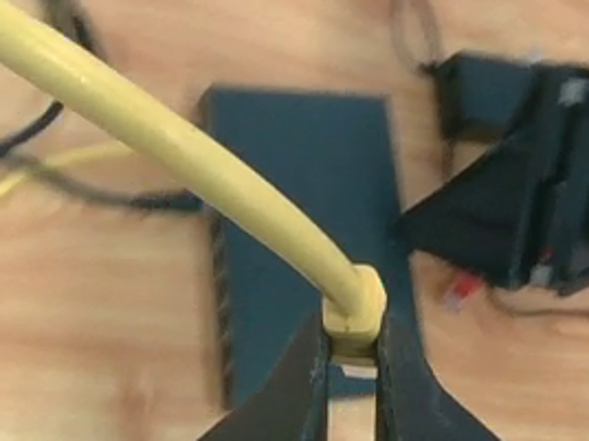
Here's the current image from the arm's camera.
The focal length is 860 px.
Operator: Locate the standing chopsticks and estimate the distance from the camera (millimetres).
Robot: This photo doesn't show any standing chopsticks.
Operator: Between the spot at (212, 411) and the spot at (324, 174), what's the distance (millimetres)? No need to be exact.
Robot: 128 mm
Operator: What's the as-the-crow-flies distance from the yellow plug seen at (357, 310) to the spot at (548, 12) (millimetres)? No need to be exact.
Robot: 476 mm
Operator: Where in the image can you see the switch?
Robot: (304, 176)
